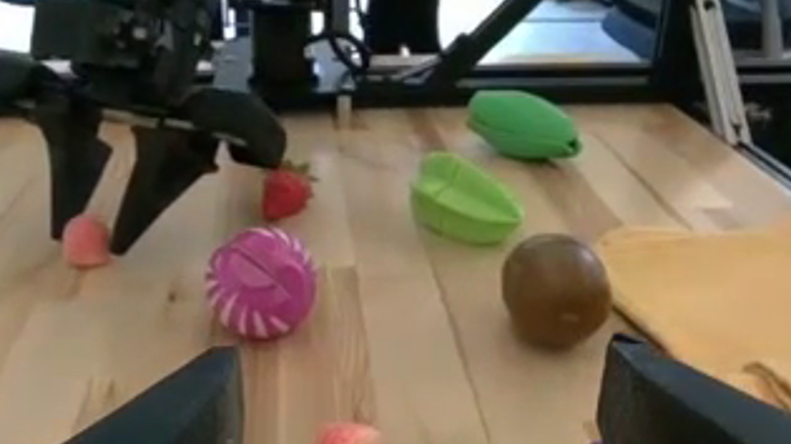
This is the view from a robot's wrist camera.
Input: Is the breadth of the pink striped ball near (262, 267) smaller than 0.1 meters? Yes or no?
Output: Yes.
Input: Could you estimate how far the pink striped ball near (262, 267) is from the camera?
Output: The pink striped ball near (262, 267) lies at roughly 0.393 meters from the camera.
